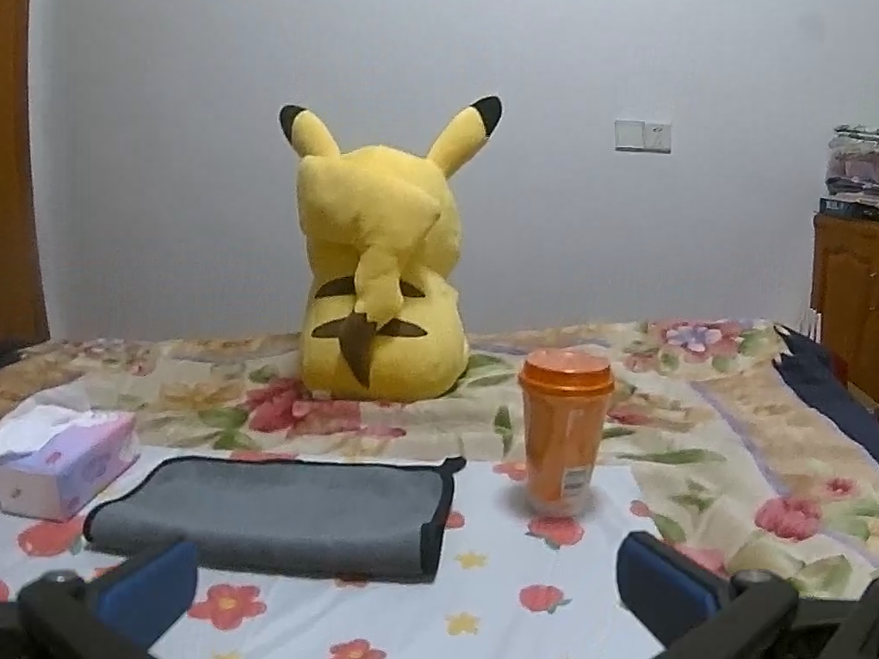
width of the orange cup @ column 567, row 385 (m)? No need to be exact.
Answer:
0.07 metres
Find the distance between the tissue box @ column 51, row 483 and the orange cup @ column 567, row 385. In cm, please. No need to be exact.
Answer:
47 centimetres
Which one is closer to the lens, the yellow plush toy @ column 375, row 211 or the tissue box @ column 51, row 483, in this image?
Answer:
The tissue box
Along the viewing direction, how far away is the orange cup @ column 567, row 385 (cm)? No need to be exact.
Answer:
50 centimetres
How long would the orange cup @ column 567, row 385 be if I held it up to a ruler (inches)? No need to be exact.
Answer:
6 inches
